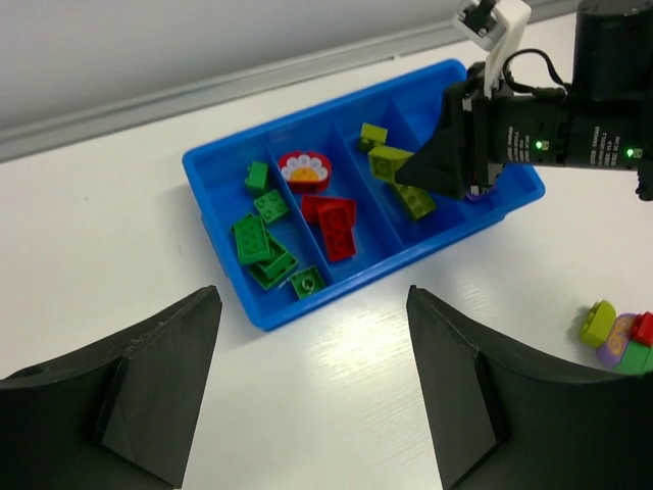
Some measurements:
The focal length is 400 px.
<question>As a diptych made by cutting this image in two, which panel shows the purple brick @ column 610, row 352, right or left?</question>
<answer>right</answer>
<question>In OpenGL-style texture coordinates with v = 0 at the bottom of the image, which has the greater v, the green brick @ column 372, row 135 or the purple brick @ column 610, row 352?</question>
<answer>the green brick</answer>
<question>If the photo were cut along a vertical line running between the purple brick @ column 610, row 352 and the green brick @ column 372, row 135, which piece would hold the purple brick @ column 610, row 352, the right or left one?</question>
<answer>right</answer>
